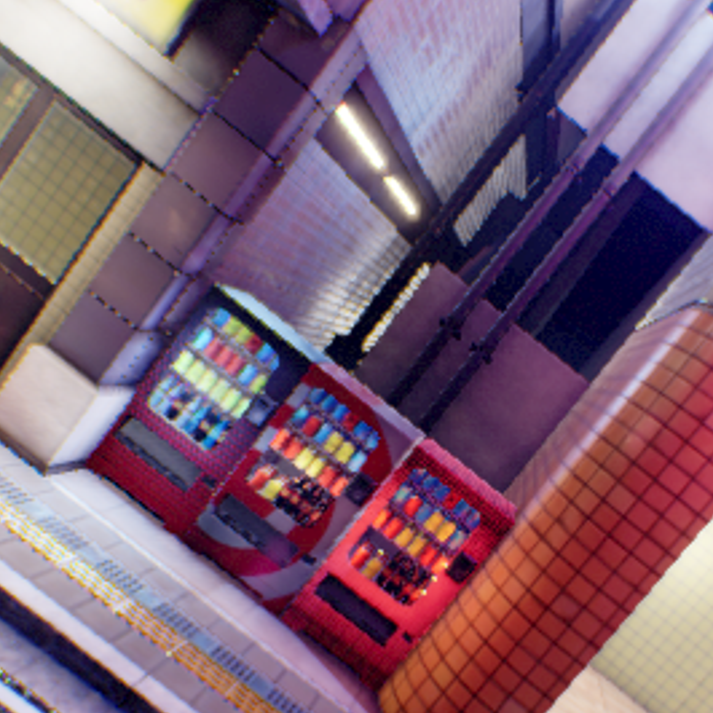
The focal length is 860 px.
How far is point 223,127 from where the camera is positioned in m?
7.38

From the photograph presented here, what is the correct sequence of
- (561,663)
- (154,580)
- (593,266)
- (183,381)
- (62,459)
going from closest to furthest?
(561,663) → (154,580) → (62,459) → (183,381) → (593,266)

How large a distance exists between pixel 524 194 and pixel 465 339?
10.0 meters

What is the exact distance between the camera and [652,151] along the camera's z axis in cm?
1143

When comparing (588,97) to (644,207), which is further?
(644,207)

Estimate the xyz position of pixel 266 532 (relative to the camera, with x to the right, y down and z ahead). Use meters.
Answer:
(-0.78, 1.64, 7.86)

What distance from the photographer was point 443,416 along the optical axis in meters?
11.9

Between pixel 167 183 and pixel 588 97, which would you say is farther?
pixel 588 97

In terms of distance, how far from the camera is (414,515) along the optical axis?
25.9ft

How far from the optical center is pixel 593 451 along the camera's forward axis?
7040mm

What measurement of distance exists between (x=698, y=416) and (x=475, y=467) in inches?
215

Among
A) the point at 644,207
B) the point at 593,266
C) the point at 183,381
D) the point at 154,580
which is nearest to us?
the point at 154,580

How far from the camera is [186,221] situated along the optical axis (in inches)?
292

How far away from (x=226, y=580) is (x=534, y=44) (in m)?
8.66

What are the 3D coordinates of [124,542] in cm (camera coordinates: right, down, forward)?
(-189, 160, 735)

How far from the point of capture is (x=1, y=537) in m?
6.30

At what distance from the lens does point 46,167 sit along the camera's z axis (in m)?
11.1

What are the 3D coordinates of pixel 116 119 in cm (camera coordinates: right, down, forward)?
(-182, -179, 752)

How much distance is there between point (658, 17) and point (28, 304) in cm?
855

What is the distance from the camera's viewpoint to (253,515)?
25.9 feet

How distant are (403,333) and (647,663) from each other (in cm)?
711

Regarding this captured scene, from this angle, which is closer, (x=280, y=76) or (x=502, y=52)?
(x=280, y=76)

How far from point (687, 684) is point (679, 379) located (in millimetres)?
9068
